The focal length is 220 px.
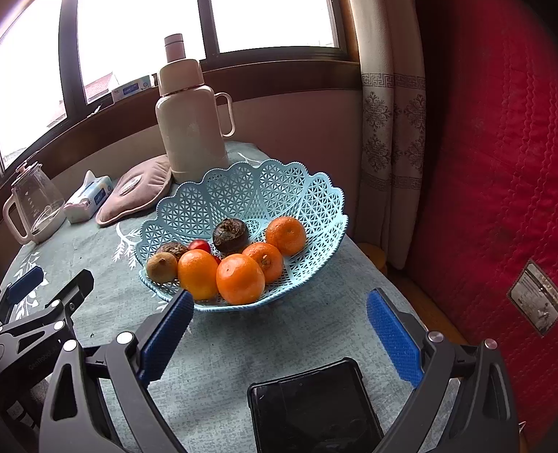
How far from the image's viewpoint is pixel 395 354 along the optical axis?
7.3 centimetres

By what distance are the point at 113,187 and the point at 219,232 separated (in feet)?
1.466

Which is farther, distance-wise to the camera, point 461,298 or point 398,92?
point 461,298

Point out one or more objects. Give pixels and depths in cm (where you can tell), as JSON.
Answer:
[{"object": "light-blue lattice basket", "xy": [310, 210], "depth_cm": 25.5}, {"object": "black phone", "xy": [313, 412], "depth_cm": 10.0}, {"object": "small red fruit", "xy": [199, 245]}, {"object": "cream thermos", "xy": [192, 126], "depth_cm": 35.4}, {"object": "brownish kiwi-like fruit", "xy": [161, 266], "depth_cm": 16.1}]

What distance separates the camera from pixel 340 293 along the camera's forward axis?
18.4cm

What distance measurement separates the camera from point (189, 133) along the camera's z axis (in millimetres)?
359

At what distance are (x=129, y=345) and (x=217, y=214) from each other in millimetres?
239

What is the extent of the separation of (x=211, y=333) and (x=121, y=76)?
2.787 ft

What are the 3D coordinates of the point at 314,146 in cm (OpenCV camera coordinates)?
(13.0, -29.3, 77.3)

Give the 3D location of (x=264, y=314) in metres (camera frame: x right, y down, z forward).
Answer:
(-0.013, 0.075, 0.180)

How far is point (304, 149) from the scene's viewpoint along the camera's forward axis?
2.508ft

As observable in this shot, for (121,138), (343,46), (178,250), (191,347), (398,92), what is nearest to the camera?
(191,347)

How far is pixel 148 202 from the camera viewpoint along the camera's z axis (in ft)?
1.089

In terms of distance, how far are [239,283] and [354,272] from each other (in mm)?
112

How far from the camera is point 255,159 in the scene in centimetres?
46.5

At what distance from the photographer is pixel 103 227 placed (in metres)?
0.321

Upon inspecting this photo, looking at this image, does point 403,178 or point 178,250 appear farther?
point 403,178

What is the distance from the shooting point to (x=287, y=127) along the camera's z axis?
0.697 meters
